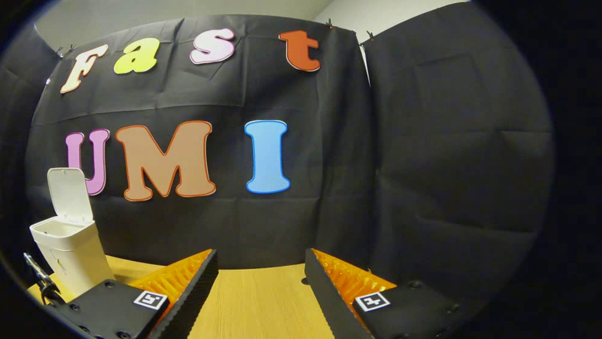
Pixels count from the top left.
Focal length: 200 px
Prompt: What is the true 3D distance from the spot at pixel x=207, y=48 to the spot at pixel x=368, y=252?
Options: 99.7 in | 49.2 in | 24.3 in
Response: 49.2 in

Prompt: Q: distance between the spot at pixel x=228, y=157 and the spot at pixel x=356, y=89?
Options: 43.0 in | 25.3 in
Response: 25.3 in

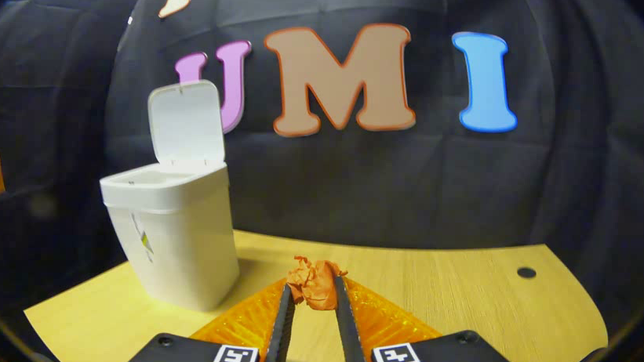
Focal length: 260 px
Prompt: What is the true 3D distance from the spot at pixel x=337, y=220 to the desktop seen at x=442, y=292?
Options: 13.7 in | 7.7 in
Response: 13.7 in

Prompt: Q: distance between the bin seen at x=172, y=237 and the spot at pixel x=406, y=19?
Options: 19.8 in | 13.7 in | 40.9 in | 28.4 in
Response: 28.4 in

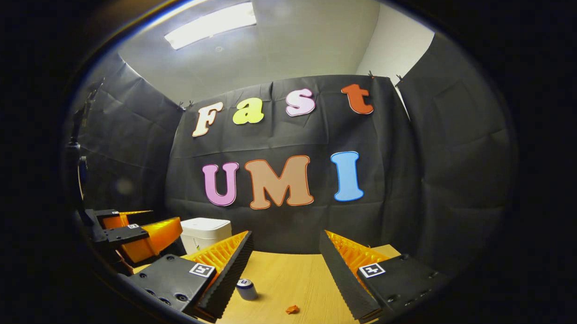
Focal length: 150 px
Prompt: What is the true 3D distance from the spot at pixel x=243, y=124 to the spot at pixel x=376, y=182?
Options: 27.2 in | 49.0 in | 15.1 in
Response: 27.2 in

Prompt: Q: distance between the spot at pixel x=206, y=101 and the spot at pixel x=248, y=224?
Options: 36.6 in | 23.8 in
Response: 36.6 in

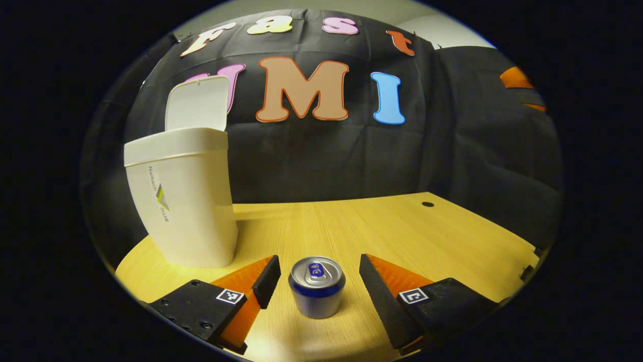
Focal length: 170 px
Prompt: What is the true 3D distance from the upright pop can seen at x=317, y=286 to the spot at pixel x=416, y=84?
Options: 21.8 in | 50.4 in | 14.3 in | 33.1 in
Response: 33.1 in

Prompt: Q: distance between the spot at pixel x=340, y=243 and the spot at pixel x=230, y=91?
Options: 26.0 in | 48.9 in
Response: 26.0 in

